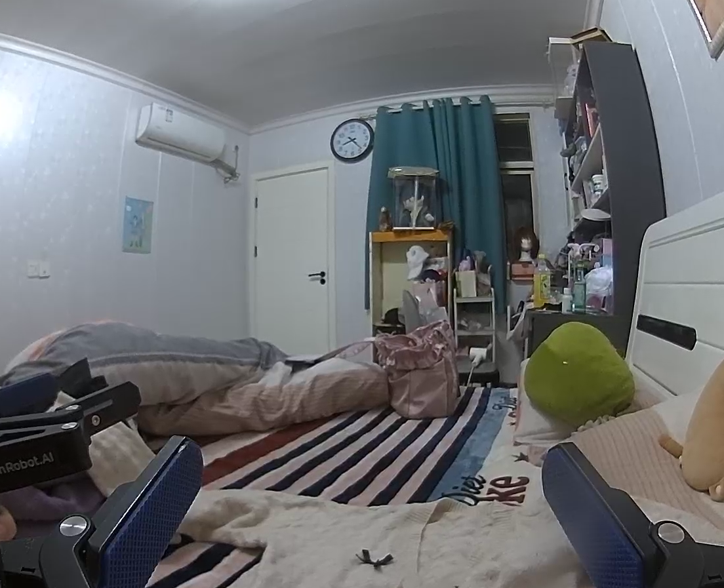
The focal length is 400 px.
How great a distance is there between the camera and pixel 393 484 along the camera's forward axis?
0.752m

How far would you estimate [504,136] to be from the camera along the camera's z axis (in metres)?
3.191

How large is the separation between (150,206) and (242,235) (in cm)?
121.2

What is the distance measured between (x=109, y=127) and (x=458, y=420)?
3.092 meters

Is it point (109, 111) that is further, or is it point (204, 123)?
point (204, 123)

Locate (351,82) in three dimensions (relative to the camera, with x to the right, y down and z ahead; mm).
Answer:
(-97, -1862, 3203)

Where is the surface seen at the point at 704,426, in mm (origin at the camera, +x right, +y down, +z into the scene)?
(556, 201, 449)

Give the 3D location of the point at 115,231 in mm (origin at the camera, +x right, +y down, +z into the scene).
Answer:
(-1854, -502, 2606)

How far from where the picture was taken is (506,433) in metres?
0.985

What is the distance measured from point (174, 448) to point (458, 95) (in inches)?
146.14

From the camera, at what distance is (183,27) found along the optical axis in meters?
2.091

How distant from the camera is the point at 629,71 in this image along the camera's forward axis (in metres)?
1.316

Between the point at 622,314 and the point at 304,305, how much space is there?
291.4cm

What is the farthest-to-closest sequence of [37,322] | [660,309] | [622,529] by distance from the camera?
[37,322]
[660,309]
[622,529]

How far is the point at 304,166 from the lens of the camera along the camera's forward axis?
3836 millimetres

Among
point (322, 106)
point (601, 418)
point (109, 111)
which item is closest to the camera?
point (601, 418)

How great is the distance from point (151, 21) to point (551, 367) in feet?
9.544

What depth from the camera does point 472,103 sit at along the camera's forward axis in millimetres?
3131

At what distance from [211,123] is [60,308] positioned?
2.140m

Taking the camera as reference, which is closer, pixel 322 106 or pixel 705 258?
pixel 705 258

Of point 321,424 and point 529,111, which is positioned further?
point 529,111

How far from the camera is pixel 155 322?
2972 millimetres

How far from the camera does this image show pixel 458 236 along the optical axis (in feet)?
10.334
